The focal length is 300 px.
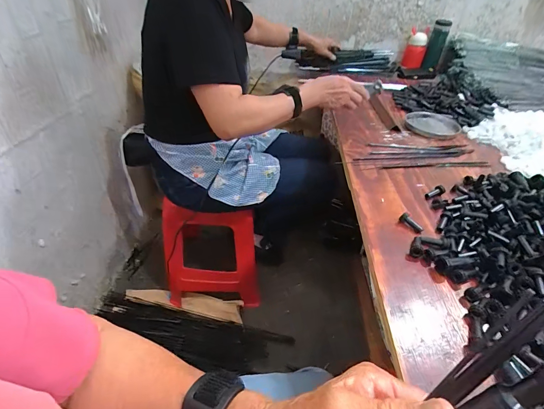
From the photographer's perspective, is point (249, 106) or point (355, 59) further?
point (355, 59)

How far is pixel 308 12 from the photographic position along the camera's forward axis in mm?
1145

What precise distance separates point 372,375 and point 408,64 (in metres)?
1.290

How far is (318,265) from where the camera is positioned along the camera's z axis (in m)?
1.389

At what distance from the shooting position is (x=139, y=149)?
87.8 centimetres

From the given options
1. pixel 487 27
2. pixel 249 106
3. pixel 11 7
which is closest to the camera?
pixel 249 106

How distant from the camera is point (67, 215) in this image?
0.939m

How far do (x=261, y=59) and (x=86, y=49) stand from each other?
65.0 centimetres

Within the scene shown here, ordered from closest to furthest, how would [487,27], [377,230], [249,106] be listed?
1. [377,230]
2. [249,106]
3. [487,27]

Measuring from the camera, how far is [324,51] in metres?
1.179

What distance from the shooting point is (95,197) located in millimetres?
1067

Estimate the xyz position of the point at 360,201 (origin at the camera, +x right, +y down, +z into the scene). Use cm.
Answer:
(15.6, -0.5, 53.5)

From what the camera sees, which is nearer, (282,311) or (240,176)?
(240,176)

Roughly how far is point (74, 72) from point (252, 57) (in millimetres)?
653

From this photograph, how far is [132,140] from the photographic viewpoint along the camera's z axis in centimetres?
87.6

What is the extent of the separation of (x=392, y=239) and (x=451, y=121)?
20.09 inches

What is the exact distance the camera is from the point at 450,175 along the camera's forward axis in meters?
0.613

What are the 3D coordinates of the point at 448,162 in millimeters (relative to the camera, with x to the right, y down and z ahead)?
(377, -88, 647)

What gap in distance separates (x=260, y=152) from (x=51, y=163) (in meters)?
0.589

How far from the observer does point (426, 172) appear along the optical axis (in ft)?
2.045

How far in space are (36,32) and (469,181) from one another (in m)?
1.083

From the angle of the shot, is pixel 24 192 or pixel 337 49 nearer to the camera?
pixel 24 192

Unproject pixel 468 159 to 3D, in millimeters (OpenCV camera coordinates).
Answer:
(431, -99, 665)
